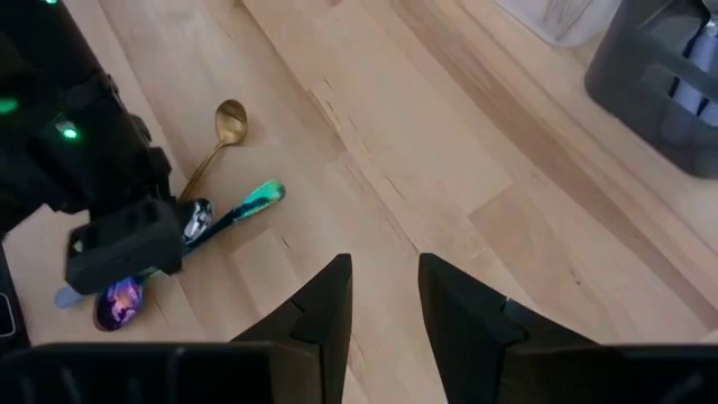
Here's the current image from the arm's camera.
- If the silver utensil located at 195,220 were knocked straight sideways toward the farther of the photo's left and right edges, which edge would it head for, left or right?
1. right
2. left
- 1
- Would the test x > width / 2 evaluate to true for the gold spoon located at 220,132?
1. no
2. yes
- 1
- Scanning the photo from top to bottom, which of the gold spoon located at 220,132 or the silver utensil located at 195,220 would you reach first?
1. the silver utensil
2. the gold spoon
- 2
- With a gradient filter shading the lower part of the frame, which of the gold spoon located at 220,132 or the silver utensil located at 195,220 receives heavier shading?
1. the gold spoon
2. the silver utensil
- 2
